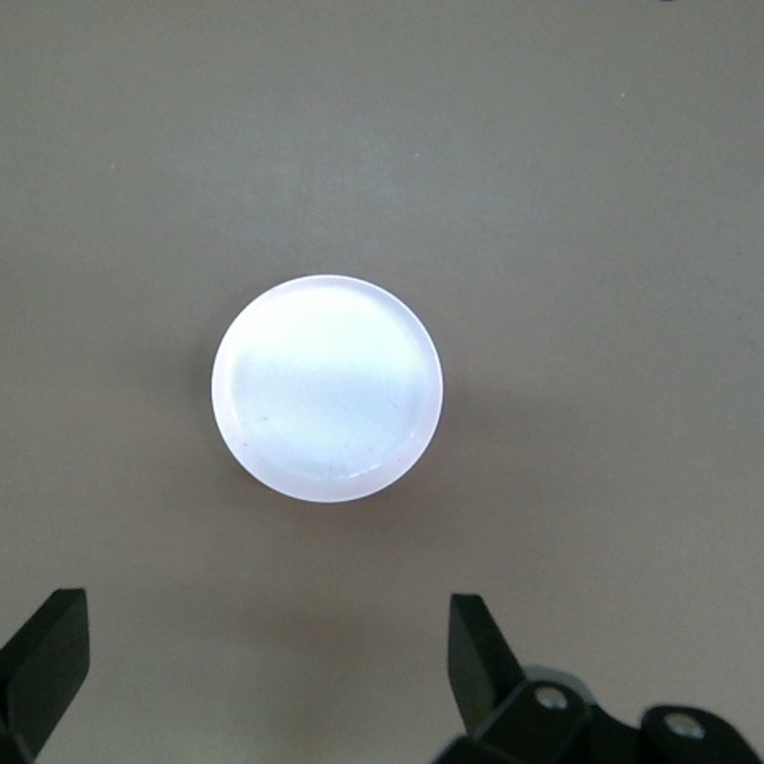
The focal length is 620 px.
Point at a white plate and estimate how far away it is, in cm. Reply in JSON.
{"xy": [327, 378], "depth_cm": 50.6}
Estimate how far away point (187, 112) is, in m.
0.48
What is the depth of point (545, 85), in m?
0.47
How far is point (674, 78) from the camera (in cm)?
46.0
